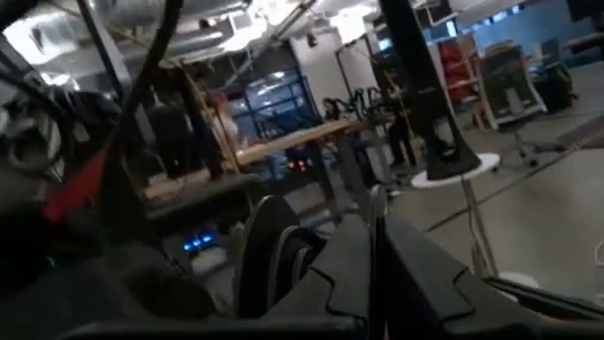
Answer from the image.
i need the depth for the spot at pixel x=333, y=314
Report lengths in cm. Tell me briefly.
The spot at pixel x=333, y=314 sits about 6 cm away.
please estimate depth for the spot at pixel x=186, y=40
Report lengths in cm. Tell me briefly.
About 515 cm from the camera.
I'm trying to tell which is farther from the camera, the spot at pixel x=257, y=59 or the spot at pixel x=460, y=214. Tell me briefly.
The spot at pixel x=257, y=59 is the farther one.
